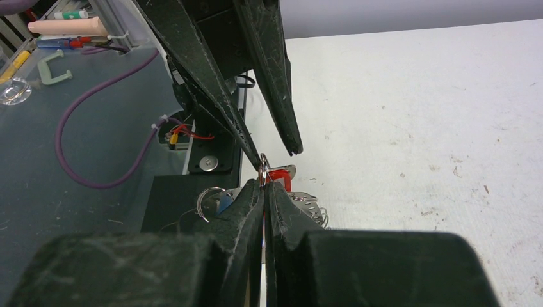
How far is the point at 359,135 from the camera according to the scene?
453 mm

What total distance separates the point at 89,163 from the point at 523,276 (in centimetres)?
62.6

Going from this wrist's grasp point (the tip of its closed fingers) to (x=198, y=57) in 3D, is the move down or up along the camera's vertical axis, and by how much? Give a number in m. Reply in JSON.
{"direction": "up", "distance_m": 0.066}

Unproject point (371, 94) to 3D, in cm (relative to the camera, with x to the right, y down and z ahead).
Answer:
(18.5, -10.5, 50.3)

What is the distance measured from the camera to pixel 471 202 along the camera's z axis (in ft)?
1.22

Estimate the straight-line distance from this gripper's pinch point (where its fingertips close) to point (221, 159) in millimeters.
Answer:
299

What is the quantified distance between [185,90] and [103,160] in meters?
0.22

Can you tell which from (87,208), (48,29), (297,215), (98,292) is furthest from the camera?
(48,29)

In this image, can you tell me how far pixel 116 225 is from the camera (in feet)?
1.30

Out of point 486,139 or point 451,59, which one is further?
point 451,59

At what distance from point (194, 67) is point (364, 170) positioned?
335 mm

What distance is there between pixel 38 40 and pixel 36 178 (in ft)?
1.47

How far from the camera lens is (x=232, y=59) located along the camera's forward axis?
0.18 metres

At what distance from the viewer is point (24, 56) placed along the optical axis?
0.66 meters

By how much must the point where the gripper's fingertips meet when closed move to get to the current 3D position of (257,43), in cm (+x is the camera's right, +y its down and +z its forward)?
(-0.3, -7.4, -0.9)

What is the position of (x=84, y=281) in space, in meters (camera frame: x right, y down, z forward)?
(-0.021, 0.014, 0.030)

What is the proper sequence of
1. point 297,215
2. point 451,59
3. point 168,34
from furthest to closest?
point 451,59 > point 168,34 > point 297,215

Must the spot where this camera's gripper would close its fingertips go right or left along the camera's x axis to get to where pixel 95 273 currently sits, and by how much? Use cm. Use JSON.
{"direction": "left", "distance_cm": 1.7}

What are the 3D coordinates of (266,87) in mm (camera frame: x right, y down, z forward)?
(-1, -35, 147)

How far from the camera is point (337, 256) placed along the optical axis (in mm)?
32

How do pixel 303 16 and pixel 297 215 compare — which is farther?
pixel 303 16

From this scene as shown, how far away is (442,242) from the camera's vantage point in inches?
1.31

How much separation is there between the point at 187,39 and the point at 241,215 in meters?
0.09

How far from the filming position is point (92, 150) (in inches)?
18.95

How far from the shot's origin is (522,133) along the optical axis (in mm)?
429

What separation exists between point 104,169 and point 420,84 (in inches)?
22.56

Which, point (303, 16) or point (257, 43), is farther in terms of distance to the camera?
point (303, 16)
